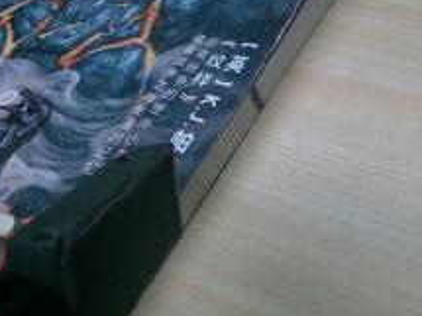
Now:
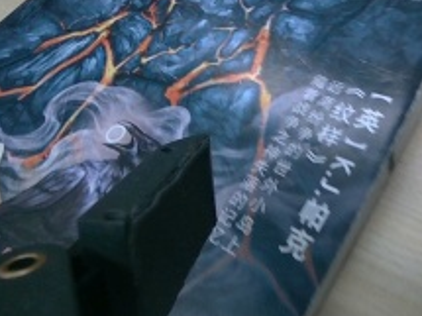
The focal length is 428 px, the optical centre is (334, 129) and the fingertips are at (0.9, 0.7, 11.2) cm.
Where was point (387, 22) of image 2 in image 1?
out of view
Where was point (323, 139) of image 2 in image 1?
[196, 83]
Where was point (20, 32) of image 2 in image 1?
out of view
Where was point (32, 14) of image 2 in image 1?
out of view
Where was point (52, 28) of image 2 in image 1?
out of view
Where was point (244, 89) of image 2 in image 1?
[131, 51]
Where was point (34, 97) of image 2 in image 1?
out of view
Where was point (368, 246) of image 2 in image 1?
[235, 172]
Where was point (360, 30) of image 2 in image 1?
out of view
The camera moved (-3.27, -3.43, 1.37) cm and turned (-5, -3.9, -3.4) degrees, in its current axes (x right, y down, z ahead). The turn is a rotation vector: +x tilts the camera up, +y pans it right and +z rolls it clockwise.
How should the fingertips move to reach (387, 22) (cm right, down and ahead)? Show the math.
Same point in image 1: out of view, so can't triangulate
Depth ≈ 15.4 cm
Right of the camera = (x - centre x) · depth / focal length = (387 - 334) · 15.4 / 428 = 1.9 cm
Down from the camera = (y - centre y) · depth / focal length = (22 - 129) · 15.4 / 428 = -3.9 cm
From the fingertips = (right, down, depth) - fingertips = (1.9, -3.9, 15.4) - (0.9, 0.7, 11.2) = (1.0, -4.6, 4.2) cm
Between the fingers? no
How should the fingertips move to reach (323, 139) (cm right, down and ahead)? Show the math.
Same point in image 1: (196, 83)
Lens distortion: small
Corrected for the turn = (196, 83) rotated by (5, 3.9, 3.4) degrees = (230, 39)
Disparity in y = 39 - 139 = -100 px
Pixels from centre = 39 - 129 = -90 px
Depth = (focal length · move down - pixels from centre · move ahead) / disparity = (428 · (-3.43) - (-90) · 1.37) / (-100) = (-1468.04 - (-123.3)) / (-100) = -1344.74 / (-100) = 13.4 cm
Right of the camera = (x - centre x) · depth / focal length = (323 - 334) · 13.4 / 428 = -0.3 cm
Down from the camera = (y - centre y) · depth / focal length = (139 - 129) · 13.4 / 428 = 0.3 cm
From the fingertips = (right, down, depth) - fingertips = (-0.3, 0.3, 13.4) - (0.9, 0.7, 11.2) = (-1.2, -0.4, 2.2) cm
Between the fingers? no
